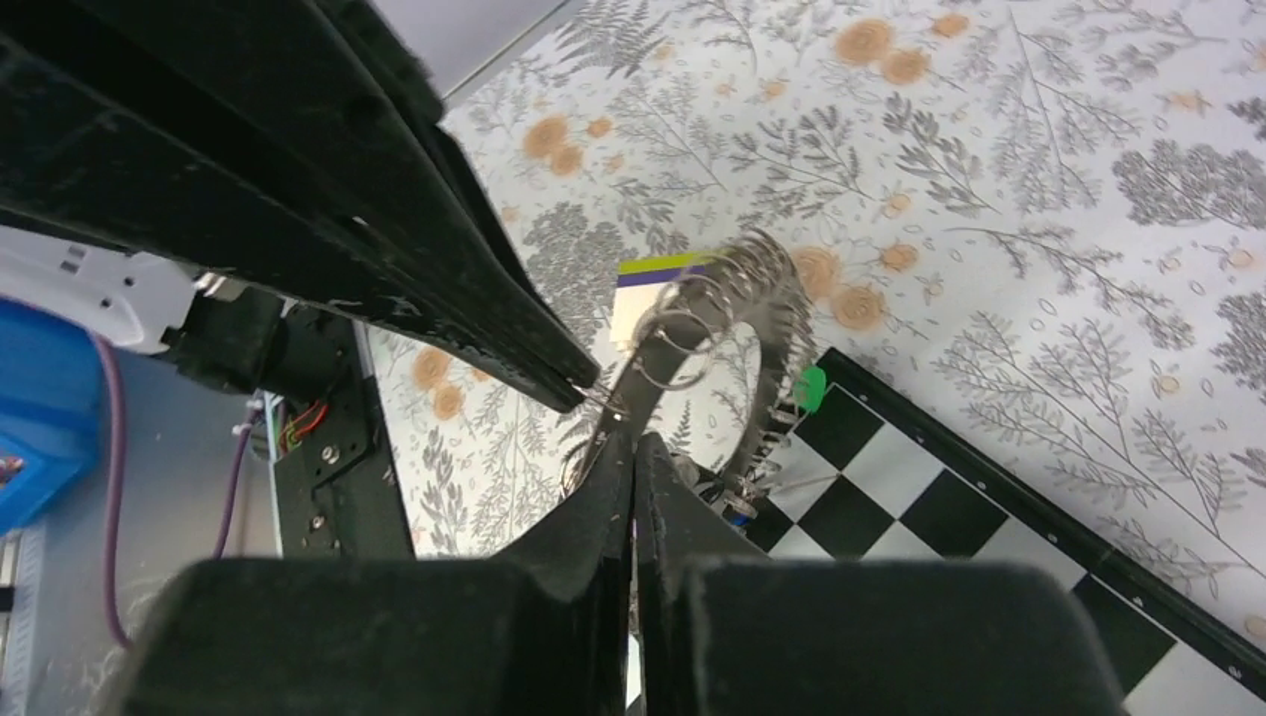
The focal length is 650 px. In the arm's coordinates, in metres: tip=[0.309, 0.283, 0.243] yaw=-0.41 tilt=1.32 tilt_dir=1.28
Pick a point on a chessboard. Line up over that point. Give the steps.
Chessboard: pixel (895, 492)
Where the gripper would land: (827, 561)
Error right in the image ~ 0.040 m
Error up in the image ~ 0.028 m
Image right, in the arm's axes = (cos(yaw), sin(yaw)) = (cos(-0.41), sin(-0.41)) = (0.917, -0.399)
Image up, in the arm's axes = (-sin(yaw), cos(yaw)) = (0.399, 0.917)
Move = error right * image right + error up * image up = 0.040 * (0.917, -0.399) + 0.028 * (0.399, 0.917) = (0.048, 0.010) m
Goal = tip + move = (0.309, 0.283) + (0.048, 0.010) = (0.357, 0.293) m
Distance to move = sqrt(0.048**2 + 0.010**2) = 0.049 m
Lined up already (within 0.02 m)? 0.049 >= 0.02, so no
